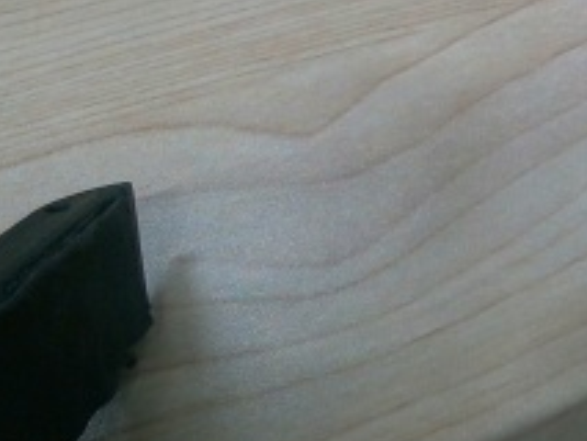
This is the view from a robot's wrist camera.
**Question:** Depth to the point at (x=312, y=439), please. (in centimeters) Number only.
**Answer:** 9.5

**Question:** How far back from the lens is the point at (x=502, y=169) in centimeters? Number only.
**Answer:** 10.4

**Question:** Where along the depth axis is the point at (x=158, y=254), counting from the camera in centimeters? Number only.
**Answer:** 10.8

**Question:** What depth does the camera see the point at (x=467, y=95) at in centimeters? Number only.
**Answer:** 10.9

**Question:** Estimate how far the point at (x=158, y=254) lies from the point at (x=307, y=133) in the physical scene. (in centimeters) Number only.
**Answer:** 3.4

